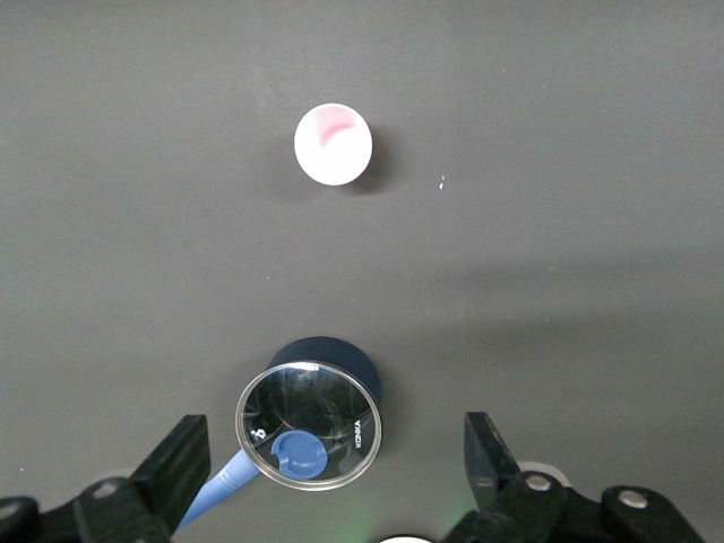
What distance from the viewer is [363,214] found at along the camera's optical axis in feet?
1.697

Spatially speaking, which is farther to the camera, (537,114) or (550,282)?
(550,282)

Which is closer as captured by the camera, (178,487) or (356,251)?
(178,487)

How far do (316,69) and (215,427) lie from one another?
484 millimetres

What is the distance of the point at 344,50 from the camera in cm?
47.1

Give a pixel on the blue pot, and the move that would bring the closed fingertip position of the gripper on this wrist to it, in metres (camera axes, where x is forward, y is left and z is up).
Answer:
(310, 424), offset (0.330, 0.052, -0.105)

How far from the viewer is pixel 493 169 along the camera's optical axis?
0.492 metres

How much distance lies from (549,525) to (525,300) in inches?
18.30

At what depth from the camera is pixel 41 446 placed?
64.4 centimetres

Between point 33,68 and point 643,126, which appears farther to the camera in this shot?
point 33,68

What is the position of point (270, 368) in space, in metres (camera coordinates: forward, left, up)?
(0.511, 0.110, -0.107)

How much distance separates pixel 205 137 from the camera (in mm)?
507

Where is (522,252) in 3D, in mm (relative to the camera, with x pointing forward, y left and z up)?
(514, -184, 28)

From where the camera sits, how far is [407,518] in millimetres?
627

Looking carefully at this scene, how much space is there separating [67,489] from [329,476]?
453mm

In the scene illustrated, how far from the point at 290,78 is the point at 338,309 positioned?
0.274 m

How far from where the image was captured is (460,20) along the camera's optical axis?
455mm

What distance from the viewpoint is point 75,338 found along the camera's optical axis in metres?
0.592
